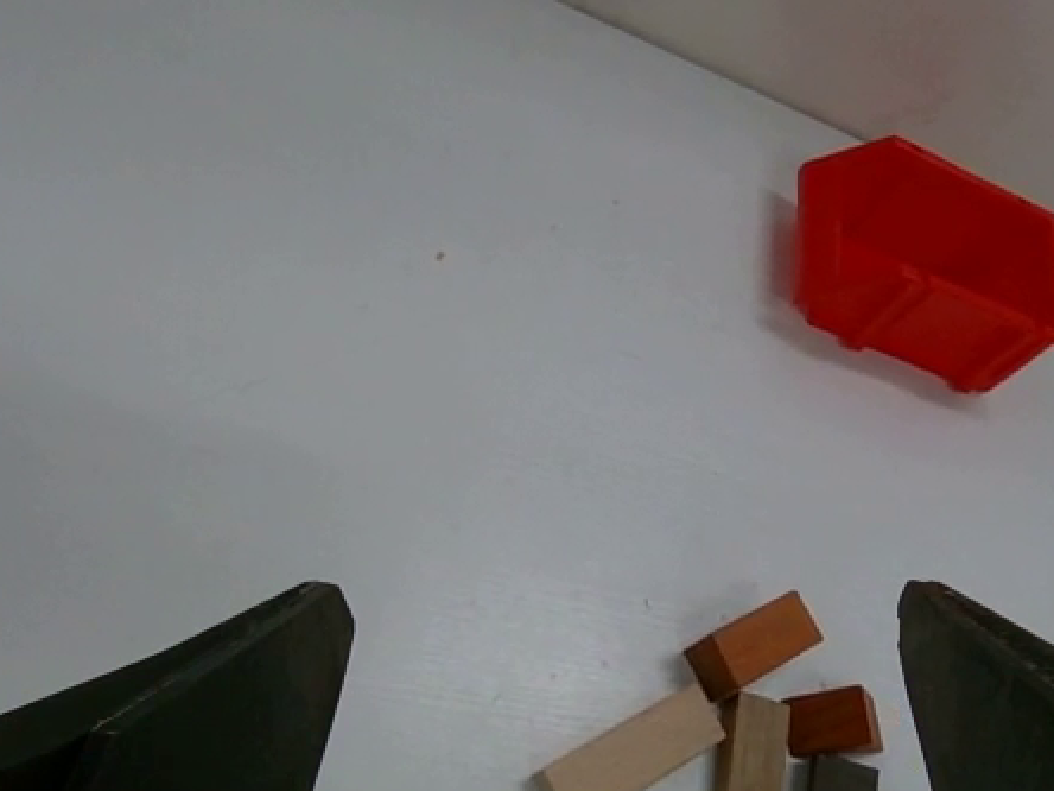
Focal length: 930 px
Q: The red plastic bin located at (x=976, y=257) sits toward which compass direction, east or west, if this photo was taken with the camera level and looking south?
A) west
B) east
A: A
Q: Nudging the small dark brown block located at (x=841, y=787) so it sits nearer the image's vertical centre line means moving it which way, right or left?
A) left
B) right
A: A
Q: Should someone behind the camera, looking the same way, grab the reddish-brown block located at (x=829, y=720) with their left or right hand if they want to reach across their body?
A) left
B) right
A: A
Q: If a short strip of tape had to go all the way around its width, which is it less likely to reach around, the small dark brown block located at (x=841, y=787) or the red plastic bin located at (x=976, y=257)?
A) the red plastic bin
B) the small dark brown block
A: A
